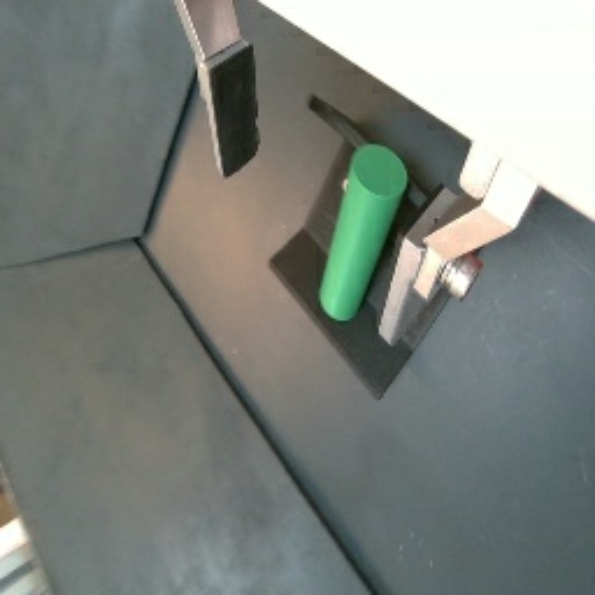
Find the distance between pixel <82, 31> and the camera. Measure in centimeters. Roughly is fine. Roughly 34 cm.
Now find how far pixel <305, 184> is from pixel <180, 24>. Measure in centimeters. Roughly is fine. That's roughly 17 cm.
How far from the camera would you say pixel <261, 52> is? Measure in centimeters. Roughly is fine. Approximately 33 cm.
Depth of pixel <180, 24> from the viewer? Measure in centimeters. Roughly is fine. Roughly 34 cm from the viewpoint.
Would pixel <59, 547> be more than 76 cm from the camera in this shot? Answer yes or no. No
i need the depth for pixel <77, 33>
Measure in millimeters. Roughly 339 mm from the viewpoint.
